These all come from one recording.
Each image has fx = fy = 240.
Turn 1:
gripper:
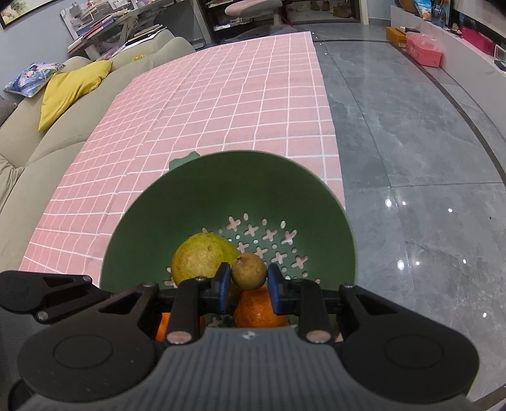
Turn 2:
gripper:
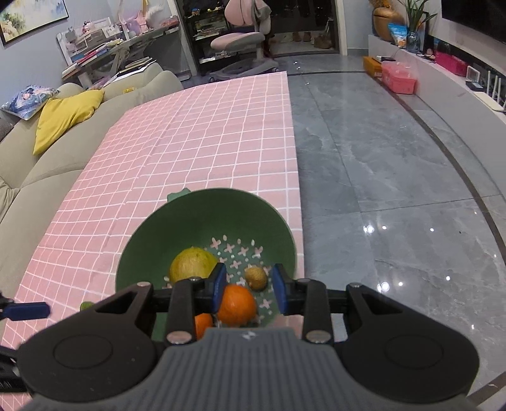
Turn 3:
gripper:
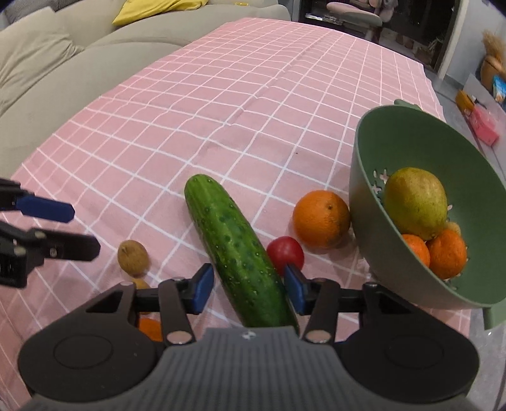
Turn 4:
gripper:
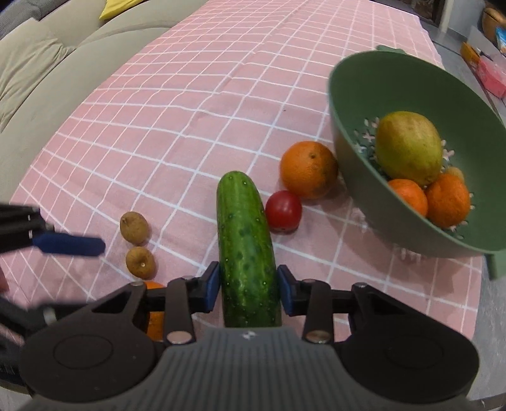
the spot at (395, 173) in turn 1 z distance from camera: 70.9 cm
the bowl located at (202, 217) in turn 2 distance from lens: 30.6 cm
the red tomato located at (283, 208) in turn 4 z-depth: 17.0 cm
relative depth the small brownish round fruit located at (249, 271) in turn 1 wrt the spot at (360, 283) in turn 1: -42.5 cm
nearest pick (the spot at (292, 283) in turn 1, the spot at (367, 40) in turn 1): the spot at (292, 283) in turn 1
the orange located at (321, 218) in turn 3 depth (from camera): 16.8 cm
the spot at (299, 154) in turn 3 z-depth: 25.1 cm
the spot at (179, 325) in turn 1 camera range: 6.4 cm
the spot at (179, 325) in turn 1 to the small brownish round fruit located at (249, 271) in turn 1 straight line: 7.6 cm
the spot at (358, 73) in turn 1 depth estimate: 111.3 cm
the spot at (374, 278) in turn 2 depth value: 63.8 cm
